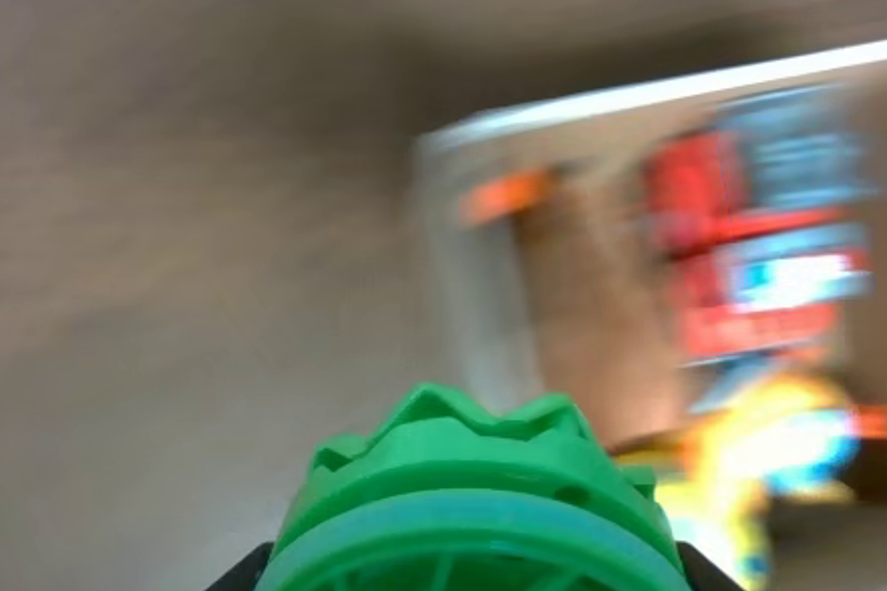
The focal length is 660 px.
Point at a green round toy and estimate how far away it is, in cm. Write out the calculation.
Position in the image: (473, 585)
Edge pixels: (274, 547), (674, 547)
Apparent span = 674 - 274 = 400 px
Real span ≈ 4.2 cm
Depth = focal length · real span / apparent span = 660 · 4.2 / 400 = 6.9 cm
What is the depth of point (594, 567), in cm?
6.3
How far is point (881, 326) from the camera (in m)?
0.277
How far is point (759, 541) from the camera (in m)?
0.277
